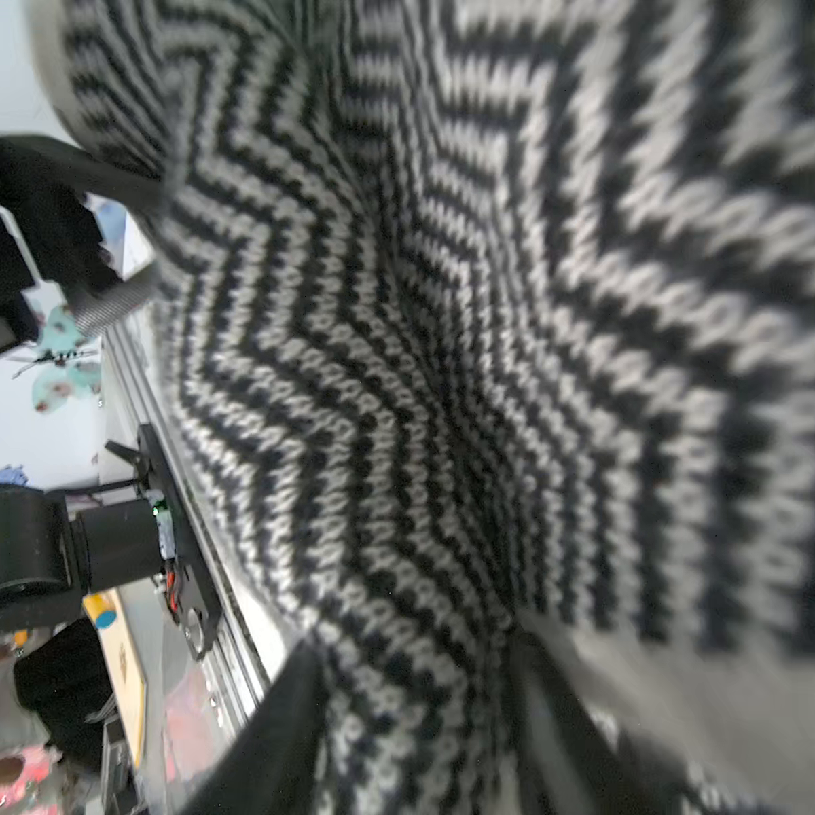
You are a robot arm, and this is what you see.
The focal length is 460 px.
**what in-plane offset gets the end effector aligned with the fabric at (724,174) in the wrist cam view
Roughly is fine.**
You'd go 4 cm right and 9 cm up.

